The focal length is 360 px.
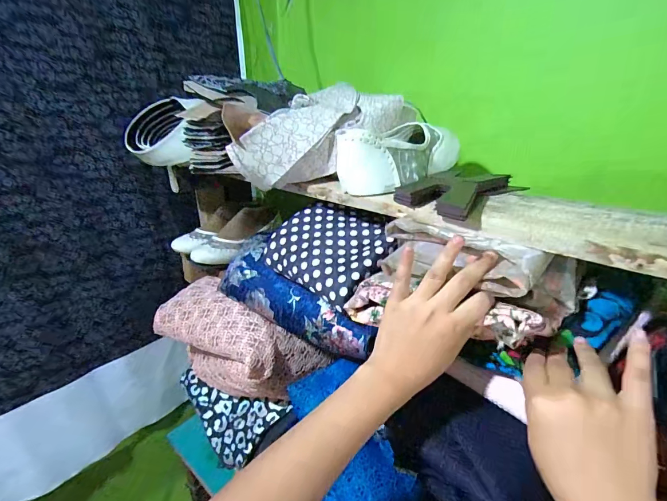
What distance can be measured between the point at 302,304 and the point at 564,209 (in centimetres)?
34.6

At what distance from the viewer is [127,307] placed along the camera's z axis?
33.17 inches

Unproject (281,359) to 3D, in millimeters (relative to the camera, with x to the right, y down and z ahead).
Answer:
(-82, 173, 574)

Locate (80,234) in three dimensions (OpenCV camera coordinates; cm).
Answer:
(-51.5, -3.3, 73.6)

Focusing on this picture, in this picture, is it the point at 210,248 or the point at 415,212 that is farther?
the point at 210,248

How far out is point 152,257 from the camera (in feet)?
2.752

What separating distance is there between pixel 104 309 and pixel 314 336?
57.5 centimetres

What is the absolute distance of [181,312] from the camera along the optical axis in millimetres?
641

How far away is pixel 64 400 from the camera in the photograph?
2.605 ft

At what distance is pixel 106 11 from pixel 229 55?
25.2 cm

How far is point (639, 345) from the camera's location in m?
0.257

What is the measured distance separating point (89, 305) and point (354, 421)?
733 millimetres

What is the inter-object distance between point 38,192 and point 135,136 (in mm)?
215

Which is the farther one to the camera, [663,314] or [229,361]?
[229,361]

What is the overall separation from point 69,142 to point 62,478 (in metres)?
0.747

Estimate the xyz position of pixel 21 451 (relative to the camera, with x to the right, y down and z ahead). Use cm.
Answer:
(-66.8, 43.1, 77.4)

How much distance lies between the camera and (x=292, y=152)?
0.483 metres

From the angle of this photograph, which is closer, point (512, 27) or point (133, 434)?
point (512, 27)

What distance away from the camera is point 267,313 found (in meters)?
0.554

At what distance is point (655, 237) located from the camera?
32.5cm

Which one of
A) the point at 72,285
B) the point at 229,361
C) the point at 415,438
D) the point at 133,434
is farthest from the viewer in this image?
the point at 133,434

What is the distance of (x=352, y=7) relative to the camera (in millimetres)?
829

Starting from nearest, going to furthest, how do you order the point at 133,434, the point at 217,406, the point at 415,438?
1. the point at 415,438
2. the point at 217,406
3. the point at 133,434
